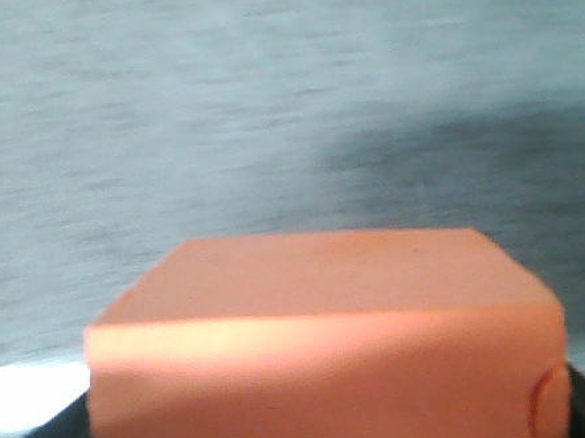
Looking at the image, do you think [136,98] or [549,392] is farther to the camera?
[136,98]

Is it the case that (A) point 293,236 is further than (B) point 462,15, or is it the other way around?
(B) point 462,15

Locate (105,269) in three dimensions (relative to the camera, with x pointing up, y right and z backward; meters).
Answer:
(-0.016, -0.058, -0.207)

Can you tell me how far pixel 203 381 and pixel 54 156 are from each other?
5.77 inches

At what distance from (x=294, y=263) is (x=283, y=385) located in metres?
0.027

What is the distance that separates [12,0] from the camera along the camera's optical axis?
20.8 centimetres

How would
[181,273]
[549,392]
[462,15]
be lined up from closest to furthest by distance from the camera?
[549,392], [181,273], [462,15]

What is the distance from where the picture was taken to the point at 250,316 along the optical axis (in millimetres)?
82

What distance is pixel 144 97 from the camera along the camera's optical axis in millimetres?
205

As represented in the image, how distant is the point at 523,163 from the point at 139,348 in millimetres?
143

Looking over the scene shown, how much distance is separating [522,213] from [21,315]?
0.157 meters

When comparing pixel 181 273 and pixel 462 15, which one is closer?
pixel 181 273

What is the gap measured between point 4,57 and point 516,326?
0.608 feet

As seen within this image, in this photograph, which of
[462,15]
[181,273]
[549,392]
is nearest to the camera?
[549,392]

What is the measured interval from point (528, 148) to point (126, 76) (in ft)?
0.411

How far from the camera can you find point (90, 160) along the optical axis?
20.7 cm

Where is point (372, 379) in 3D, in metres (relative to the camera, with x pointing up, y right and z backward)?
(-0.020, 0.010, -0.081)

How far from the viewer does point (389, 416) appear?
0.266ft

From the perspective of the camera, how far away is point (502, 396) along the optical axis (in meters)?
0.080

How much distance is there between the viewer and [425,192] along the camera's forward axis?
195mm

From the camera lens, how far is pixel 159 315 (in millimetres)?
85

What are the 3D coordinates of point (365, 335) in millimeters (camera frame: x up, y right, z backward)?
(-15, 9, -81)

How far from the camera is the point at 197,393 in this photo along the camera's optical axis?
0.082m
